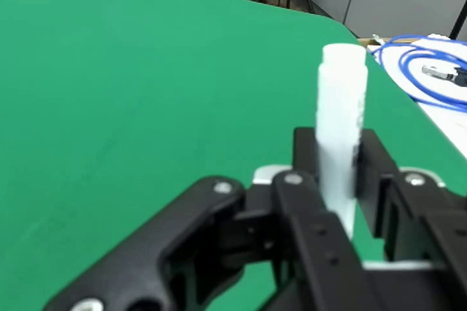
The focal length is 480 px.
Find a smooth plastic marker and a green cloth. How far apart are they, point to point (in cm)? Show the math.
Smooth plastic marker: at (342, 71), depth ≈ 14.6 cm
Green cloth: at (49, 102), depth ≈ 55.0 cm
Offset in the image plane ≈ 25.9 cm
Depth offset = 55.0 - 14.6 = 40.4 cm
Total distance = √(offset in the image plane² + depth offset²) = √(25.9² + 40.4²) = 48.0 cm
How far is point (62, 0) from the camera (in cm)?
77.8
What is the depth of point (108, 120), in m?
0.538
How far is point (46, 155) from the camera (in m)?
0.475
